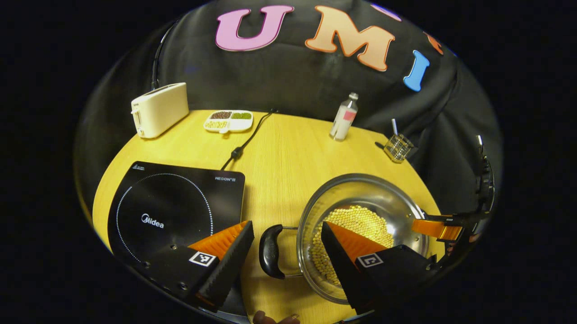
Q1. What's the z-distance of the flat black induction cooktop @ (171, 207) from the camera?
A1. 14.6 centimeters, roughly.

Q2. depth of the spot at (194, 122)
A2. 41.7 centimeters or so.

Q3. Please give distance of the spot at (380, 235) from the light wooden table @ (280, 153).
A3. I'd say 32.4 centimeters.

Q4. For this image, determine the depth of the light wooden table @ (280, 153).
A4. Around 37.5 centimeters.

